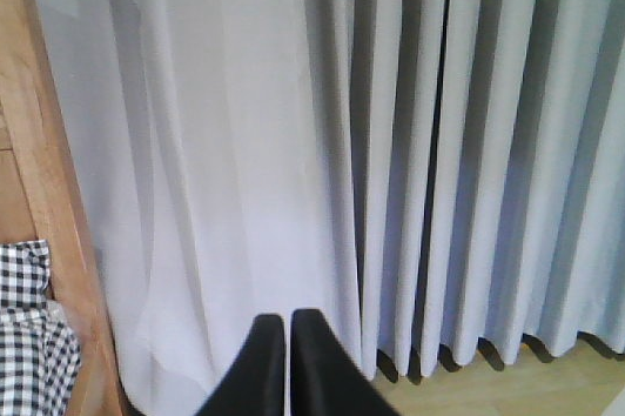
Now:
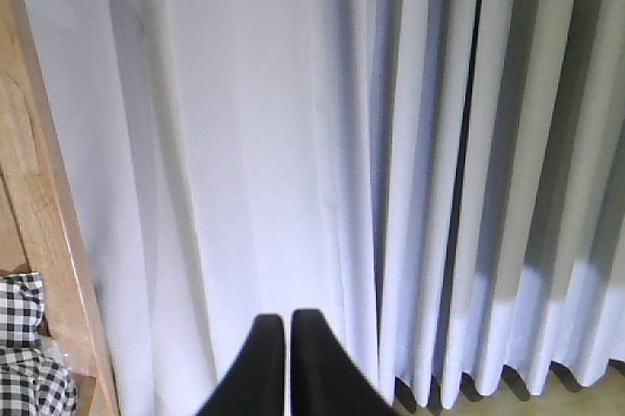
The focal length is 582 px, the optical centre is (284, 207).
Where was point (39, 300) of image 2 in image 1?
[45, 265]
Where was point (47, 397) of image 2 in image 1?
[53, 352]
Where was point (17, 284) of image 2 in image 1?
[25, 251]
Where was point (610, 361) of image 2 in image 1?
[579, 333]
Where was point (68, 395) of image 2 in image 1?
[72, 351]
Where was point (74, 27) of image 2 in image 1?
[77, 17]
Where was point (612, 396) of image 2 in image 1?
[582, 366]
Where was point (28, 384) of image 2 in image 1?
[37, 338]
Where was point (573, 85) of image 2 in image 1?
[538, 72]
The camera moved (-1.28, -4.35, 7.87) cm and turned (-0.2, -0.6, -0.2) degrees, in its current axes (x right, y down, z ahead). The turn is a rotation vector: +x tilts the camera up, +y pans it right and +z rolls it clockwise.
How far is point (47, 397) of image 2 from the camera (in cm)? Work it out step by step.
Same point in image 1: (53, 352)
Lens distortion: small
Without the rotation = (53, 352) rotated by (0.2, 0.6, 0.2) degrees = (60, 348)
Parallax in y = 348 − 397 = -49 px
Pixels from centre = 348 − 207 = 141 px
Depth = (focal length × move down − pixels from centre × move ahead) ÷ parallax = (582 × (-4.35) − 141 × 7.87) ÷ (-49) = (-2531.7 − 1109.67) ÷ (-49) = -3641.37 ÷ (-49) = 74.3 cm
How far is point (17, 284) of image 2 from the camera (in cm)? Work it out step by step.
Same point in image 1: (25, 251)
Lens distortion: small
Without the rotation = (25, 251) rotated by (0.2, 0.6, 0.2) degrees = (32, 248)
Parallax in y = 248 − 284 = -36 px
Pixels from centre = 248 − 207 = 41 px
Depth = (focal length × move down − pixels from centre × move ahead) ÷ parallax = (582 × (-4.35) − 41 × 7.87) ÷ (-36) = (-2531.7 − 322.67) ÷ (-36) = -2854.37 ÷ (-36) = 79.3 cm
